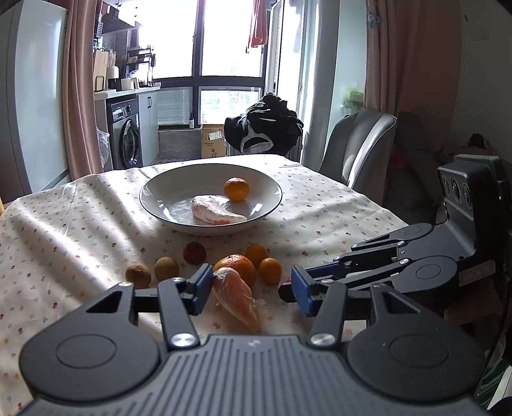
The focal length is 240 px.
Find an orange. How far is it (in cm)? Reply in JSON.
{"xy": [237, 262], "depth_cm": 21.6}
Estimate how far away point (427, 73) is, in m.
1.057
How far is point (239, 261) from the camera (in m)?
0.216
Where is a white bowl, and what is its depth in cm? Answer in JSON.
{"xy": [166, 197], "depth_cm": 35.5}
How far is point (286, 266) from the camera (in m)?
0.267
